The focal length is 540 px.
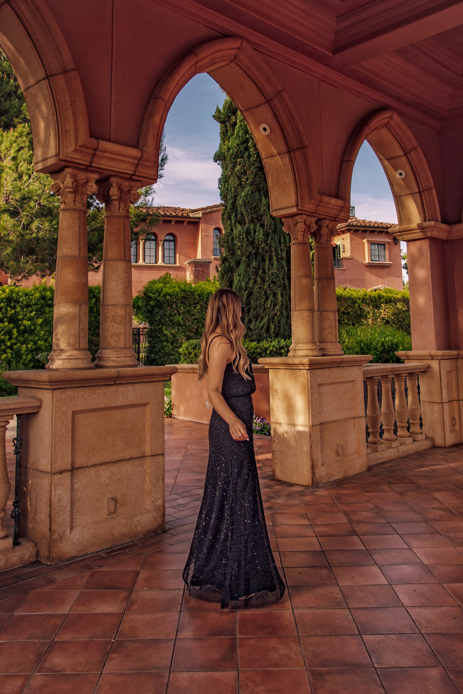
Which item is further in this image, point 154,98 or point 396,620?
point 154,98

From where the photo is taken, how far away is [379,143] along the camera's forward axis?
6603 millimetres

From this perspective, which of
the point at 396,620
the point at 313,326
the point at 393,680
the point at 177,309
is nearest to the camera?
the point at 393,680

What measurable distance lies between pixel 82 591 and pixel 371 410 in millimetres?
3992

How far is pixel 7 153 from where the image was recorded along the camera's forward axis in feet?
41.9

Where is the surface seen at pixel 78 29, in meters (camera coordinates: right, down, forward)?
(-1.08, -2.23, 3.70)

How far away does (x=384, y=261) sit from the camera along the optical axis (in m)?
28.6

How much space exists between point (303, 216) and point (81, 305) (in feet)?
8.71

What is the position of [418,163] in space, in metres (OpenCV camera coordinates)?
(2.39, -2.35, 6.79)

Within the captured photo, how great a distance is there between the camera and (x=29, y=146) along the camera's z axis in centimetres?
1320

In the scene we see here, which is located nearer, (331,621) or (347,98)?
(331,621)

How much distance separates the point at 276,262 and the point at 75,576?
737 cm

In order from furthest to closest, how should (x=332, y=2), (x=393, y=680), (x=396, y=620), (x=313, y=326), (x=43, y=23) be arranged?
1. (x=313, y=326)
2. (x=332, y=2)
3. (x=43, y=23)
4. (x=396, y=620)
5. (x=393, y=680)

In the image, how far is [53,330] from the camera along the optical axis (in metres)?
3.69

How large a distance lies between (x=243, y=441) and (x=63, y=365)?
1.46 m

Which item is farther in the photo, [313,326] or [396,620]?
[313,326]

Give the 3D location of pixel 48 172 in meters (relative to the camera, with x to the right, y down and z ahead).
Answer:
(-1.32, -1.26, 3.85)

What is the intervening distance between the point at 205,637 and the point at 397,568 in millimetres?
1319

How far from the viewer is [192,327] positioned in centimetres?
1428

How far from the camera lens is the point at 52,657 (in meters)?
2.45

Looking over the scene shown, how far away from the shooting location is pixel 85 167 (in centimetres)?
379

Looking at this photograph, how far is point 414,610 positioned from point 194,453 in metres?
4.36

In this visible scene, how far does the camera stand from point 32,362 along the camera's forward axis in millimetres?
12606
